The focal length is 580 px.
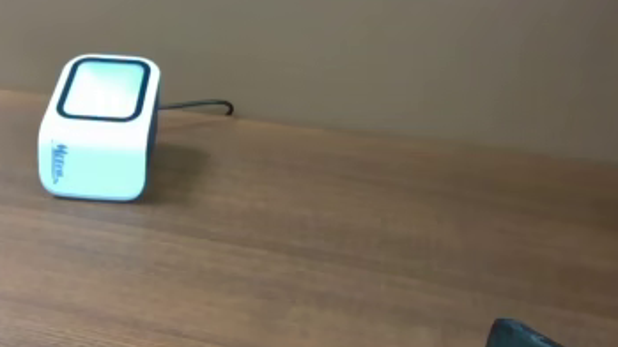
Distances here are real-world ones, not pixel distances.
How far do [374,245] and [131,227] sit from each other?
188 millimetres

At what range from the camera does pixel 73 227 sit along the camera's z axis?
1.384 feet

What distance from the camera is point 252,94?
0.630 m

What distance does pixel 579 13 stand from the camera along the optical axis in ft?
1.879

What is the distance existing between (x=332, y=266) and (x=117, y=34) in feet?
1.182

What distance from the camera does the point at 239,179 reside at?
0.520 meters

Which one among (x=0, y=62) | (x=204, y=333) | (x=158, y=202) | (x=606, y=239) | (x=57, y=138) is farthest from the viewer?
(x=0, y=62)

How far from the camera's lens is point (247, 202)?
1.604ft

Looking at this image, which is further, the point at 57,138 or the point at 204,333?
the point at 57,138

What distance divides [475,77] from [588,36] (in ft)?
0.338

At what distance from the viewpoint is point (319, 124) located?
0.643 meters

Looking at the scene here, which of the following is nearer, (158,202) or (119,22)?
(158,202)

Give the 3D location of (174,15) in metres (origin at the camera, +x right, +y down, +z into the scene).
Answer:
(-0.143, -0.169, 0.589)

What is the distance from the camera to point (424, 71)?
0.608 metres

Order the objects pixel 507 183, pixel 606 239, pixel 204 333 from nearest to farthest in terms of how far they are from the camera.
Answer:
pixel 204 333, pixel 606 239, pixel 507 183

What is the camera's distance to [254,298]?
0.387 m

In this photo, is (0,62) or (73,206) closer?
(73,206)

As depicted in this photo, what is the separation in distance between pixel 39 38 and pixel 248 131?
266mm

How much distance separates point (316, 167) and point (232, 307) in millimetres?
212

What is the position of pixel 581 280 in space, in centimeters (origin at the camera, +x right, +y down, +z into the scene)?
(19.2, 7.6, 45.8)

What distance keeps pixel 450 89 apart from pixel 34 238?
426 millimetres

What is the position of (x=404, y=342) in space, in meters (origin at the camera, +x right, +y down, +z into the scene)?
(0.056, 0.103, 0.374)

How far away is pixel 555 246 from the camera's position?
0.494m
